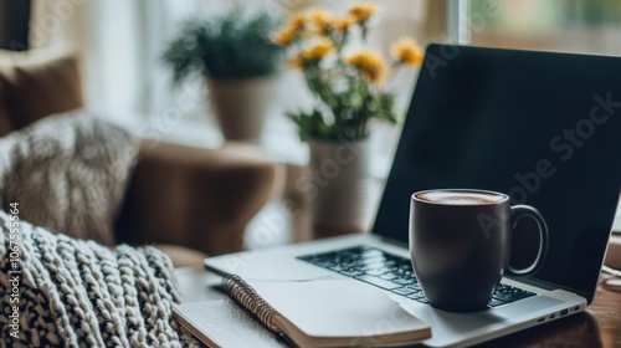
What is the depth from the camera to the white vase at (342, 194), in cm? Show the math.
Edges: (337, 140), (341, 234)
True size across the line of sight ≈ 17.1 cm
Size in pixels = √((341 - 337)² + (234 - 140)²) = 94 px
Focal length ≈ 840 px
Depth = focal length × true size / size in pixels = 840 × 17.1 / 94 = 152.8 cm
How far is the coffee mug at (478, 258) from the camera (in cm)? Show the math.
Edges: (408, 246), (548, 246)
True size across the line of sight ≈ 13.5 cm
Size in pixels = 548 - 408 = 140 px
Depth = focal length × true size / size in pixels = 840 × 13.5 / 140 = 81.0 cm
